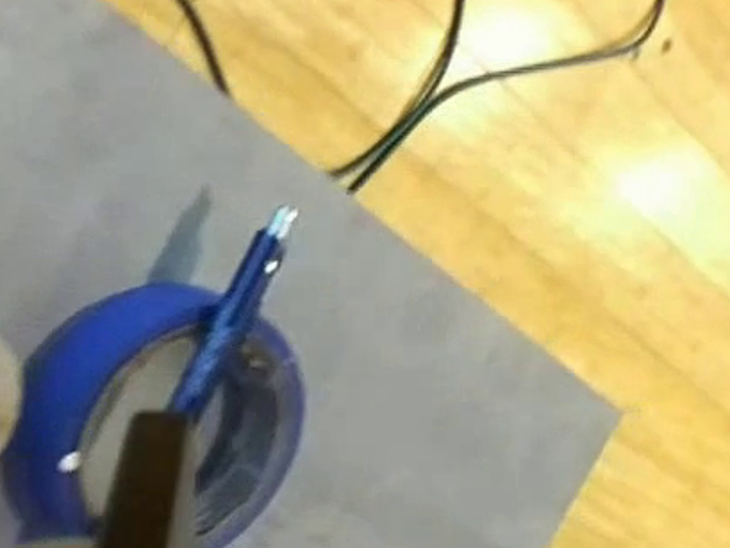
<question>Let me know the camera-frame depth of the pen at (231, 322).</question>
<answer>The pen at (231, 322) sits 437 millimeters from the camera.</answer>
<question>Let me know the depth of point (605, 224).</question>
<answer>Point (605, 224) sits 1702 millimeters from the camera.</answer>
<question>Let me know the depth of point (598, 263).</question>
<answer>Point (598, 263) sits 1723 millimeters from the camera.</answer>
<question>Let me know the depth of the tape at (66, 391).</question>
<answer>The tape at (66, 391) sits 403 millimeters from the camera.</answer>
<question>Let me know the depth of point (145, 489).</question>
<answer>Point (145, 489) sits 133 millimeters from the camera.</answer>
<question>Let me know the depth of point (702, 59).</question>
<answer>Point (702, 59) sits 1725 millimeters from the camera.</answer>
